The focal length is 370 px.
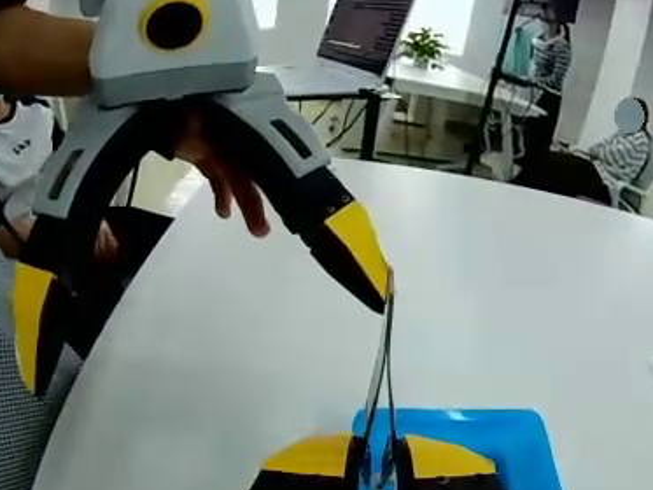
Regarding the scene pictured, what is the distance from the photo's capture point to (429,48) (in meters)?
2.61

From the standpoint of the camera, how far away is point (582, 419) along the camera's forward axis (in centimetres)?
23.6

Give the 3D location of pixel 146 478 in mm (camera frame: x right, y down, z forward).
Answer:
(-127, 149, 189)

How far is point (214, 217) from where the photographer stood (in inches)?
18.26

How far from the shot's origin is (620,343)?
0.31 m

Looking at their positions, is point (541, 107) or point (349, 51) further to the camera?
point (541, 107)

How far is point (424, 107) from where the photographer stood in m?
2.81

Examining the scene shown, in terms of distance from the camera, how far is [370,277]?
0.498 feet

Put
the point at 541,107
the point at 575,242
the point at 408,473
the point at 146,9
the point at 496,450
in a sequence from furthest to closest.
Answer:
the point at 541,107 → the point at 575,242 → the point at 496,450 → the point at 146,9 → the point at 408,473

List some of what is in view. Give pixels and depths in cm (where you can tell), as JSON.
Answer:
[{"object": "container", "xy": [520, 447], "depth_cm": 19.2}, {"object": "tweezers", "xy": [380, 370]}]

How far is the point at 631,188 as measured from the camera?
1.50m

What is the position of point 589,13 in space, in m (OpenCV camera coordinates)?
(2.857, -2.807, 2.836)

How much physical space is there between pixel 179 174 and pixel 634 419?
2543mm

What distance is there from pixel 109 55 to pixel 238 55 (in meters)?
0.06

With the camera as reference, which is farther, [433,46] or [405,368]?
[433,46]

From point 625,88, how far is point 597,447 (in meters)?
4.19

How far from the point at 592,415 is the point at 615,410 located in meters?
0.03

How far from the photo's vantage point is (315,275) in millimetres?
380
